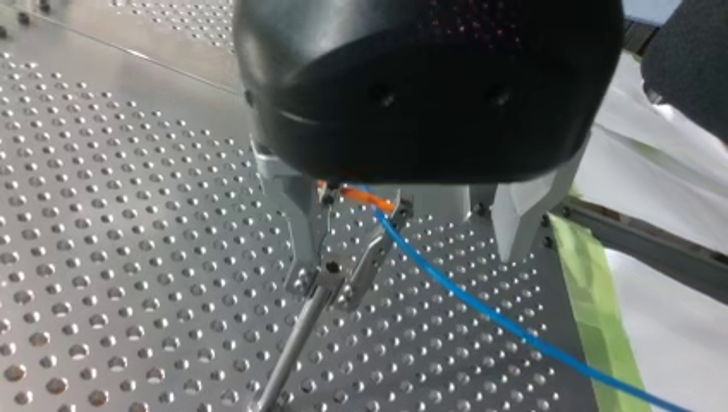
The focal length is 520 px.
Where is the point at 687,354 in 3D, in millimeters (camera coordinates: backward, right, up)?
(-449, 273, -113)

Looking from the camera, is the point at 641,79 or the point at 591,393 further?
the point at 641,79

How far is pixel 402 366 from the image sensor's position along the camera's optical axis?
334 mm

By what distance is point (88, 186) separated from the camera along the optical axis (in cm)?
34.6

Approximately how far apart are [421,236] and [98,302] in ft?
0.79

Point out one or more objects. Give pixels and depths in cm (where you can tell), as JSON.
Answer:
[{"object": "fork clip", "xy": [363, 199]}, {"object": "green tape", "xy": [601, 316], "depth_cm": 44.3}]

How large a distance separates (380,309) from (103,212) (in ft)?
0.63

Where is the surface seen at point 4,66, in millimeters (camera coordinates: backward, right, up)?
(-396, -278, 119)

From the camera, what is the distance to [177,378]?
0.912 feet

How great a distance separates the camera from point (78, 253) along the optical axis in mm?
308

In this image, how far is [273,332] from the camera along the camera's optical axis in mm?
322

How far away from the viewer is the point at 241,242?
0.36 meters

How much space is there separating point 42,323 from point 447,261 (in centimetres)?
27.7

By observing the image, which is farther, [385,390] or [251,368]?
[385,390]

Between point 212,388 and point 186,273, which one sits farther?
point 186,273

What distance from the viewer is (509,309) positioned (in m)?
0.41

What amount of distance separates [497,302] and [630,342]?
0.410 ft

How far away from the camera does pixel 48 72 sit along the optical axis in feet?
1.34
